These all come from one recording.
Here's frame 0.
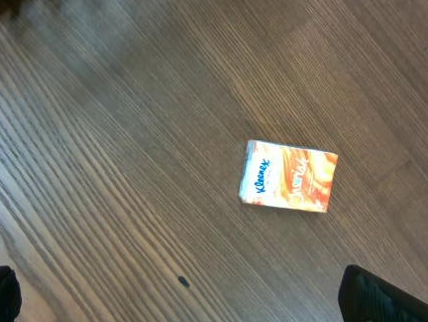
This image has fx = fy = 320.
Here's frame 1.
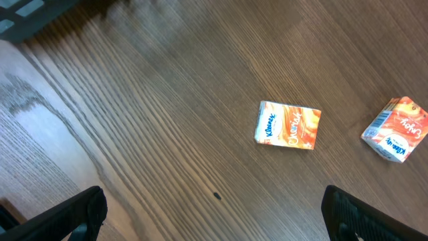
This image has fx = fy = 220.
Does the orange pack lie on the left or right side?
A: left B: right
B
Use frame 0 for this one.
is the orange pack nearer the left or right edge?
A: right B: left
A
